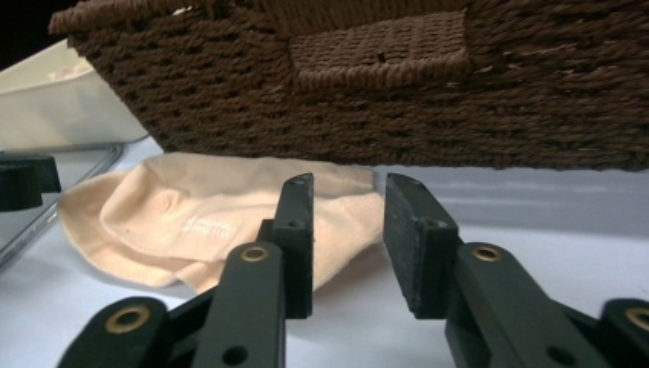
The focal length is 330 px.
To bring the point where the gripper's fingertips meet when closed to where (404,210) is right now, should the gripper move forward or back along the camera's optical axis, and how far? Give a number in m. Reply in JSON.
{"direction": "back", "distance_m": 0.030}

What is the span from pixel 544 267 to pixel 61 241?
0.985 ft

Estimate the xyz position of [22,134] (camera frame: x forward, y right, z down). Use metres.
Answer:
(0.383, -0.349, -0.059)

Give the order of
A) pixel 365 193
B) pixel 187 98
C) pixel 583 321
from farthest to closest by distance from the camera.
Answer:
1. pixel 187 98
2. pixel 365 193
3. pixel 583 321

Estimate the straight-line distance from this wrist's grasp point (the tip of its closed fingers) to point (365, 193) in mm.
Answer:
73

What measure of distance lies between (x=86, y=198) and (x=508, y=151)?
247mm

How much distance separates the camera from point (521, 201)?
15.1 centimetres

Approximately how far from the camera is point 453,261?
7.4 centimetres

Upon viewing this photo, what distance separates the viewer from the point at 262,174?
0.206 metres

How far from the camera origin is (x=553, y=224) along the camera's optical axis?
0.138 m

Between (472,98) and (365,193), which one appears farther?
(365,193)

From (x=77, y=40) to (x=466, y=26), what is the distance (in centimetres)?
22.1

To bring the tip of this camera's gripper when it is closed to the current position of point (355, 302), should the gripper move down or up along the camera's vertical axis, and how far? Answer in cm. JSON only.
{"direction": "down", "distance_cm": 4.2}

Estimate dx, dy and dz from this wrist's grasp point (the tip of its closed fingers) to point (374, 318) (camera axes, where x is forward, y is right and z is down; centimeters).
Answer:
(2.2, 1.2, 4.6)

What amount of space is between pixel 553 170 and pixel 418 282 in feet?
0.407

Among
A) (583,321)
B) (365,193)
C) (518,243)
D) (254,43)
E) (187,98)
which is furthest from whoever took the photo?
(187,98)

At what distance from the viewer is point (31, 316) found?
0.637 feet

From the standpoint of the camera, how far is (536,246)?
5.29 inches

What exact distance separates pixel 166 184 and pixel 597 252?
0.229 meters

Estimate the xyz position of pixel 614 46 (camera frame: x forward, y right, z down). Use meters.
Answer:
(0.116, 0.103, -0.048)

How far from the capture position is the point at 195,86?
205 mm

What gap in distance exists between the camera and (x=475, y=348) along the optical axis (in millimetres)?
65

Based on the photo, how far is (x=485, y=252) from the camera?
0.071 m

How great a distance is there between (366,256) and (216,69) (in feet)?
0.424

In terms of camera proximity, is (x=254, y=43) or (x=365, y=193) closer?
(x=254, y=43)

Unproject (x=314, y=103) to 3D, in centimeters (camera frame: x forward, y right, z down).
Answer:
(18.9, -0.5, -4.6)

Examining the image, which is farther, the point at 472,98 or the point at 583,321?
the point at 472,98
